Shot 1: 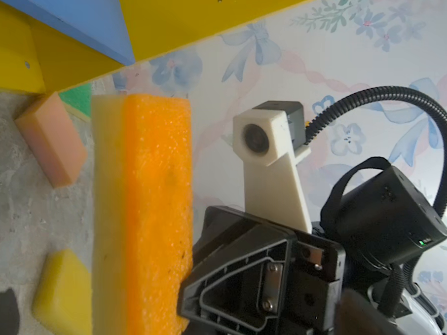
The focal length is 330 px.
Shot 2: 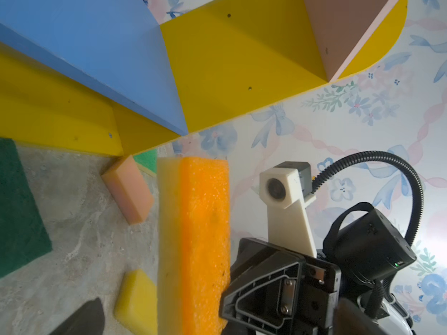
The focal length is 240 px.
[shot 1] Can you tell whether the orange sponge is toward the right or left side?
Left.
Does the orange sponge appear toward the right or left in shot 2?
Left.
